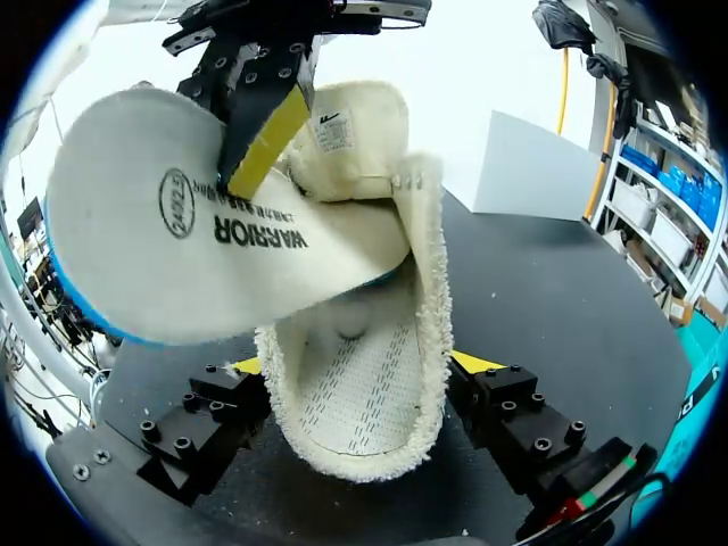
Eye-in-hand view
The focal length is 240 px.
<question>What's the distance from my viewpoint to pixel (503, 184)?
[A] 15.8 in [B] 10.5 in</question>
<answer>B</answer>
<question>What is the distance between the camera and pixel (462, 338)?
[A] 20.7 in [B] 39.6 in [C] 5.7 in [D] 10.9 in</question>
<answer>C</answer>
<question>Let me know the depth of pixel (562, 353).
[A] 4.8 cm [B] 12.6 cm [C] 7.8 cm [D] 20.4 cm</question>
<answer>B</answer>
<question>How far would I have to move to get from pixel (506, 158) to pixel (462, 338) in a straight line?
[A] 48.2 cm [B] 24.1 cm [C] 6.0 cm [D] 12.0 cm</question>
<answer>B</answer>
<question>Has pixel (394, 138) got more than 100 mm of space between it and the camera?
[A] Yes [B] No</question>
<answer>A</answer>
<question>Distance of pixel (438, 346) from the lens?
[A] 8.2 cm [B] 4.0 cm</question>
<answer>A</answer>
